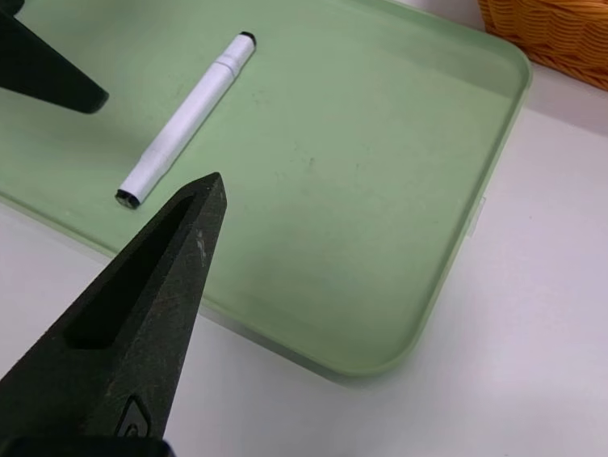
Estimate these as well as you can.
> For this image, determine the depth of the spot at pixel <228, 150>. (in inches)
about 13.8 in
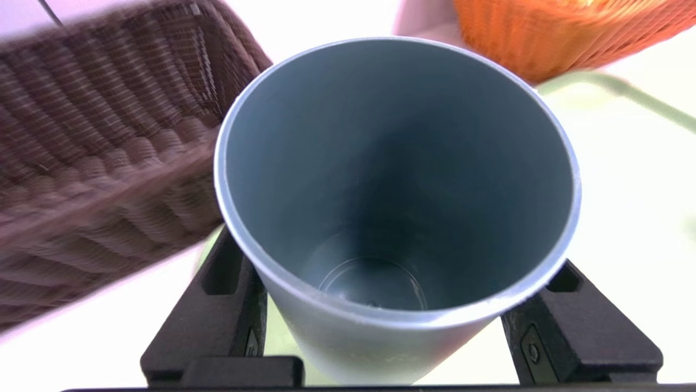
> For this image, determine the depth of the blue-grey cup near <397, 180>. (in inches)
about 5.1 in
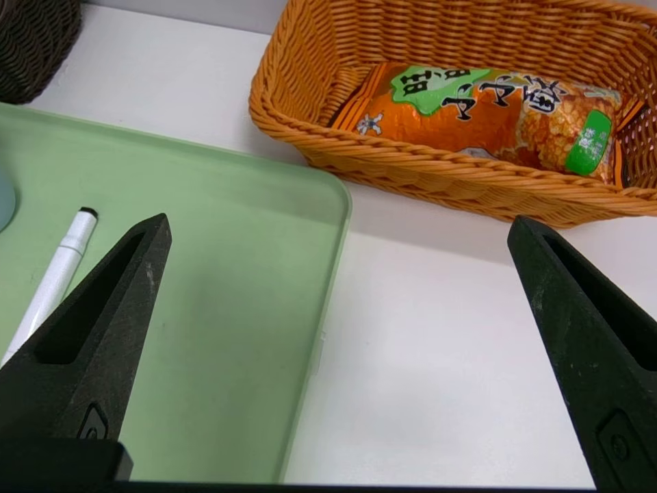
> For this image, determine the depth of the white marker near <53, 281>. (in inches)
about 11.9 in
